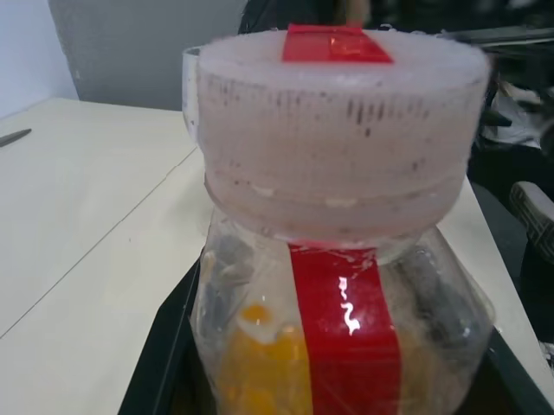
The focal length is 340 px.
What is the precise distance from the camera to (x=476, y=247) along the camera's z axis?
397 millimetres

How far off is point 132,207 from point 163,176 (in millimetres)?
77

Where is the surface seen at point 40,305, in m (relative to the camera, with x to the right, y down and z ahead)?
(-0.201, 0.082, 0.287)

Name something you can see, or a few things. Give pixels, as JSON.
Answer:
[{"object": "white cap", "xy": [337, 121]}, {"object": "red strip", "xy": [346, 346]}]

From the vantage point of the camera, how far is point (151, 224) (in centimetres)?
38.4

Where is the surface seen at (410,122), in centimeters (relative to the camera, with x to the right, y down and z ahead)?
(2.5, -1.6, 6.3)

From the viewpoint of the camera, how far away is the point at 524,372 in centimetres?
6.1

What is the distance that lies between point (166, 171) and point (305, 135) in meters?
0.458

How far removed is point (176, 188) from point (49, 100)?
51.9cm

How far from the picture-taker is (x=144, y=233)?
0.370 meters

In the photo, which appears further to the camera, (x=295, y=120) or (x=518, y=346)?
(x=518, y=346)

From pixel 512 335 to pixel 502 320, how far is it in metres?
0.014

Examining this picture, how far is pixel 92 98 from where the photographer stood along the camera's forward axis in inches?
31.09

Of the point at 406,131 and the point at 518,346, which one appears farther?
the point at 518,346

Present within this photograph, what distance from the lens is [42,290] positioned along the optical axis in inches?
11.81

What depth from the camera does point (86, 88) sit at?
77.6cm

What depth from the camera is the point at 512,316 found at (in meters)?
0.287
